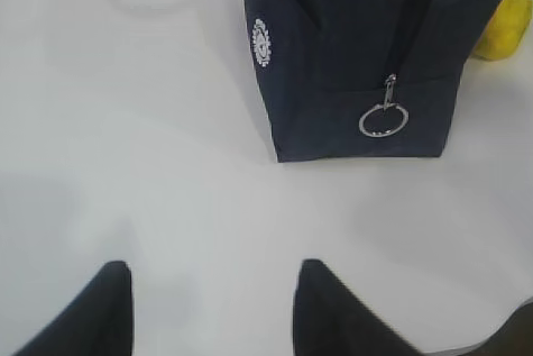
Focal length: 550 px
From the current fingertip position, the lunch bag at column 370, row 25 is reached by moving 0.088 metres right, 0.032 metres up and 0.211 metres forward.
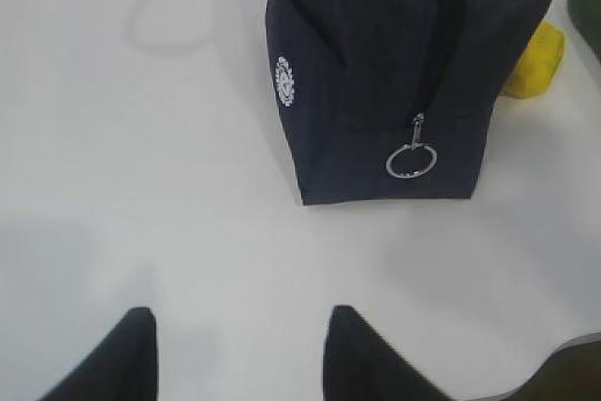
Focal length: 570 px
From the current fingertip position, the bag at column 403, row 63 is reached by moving 0.088 metres right, 0.032 metres up and 0.210 metres forward.
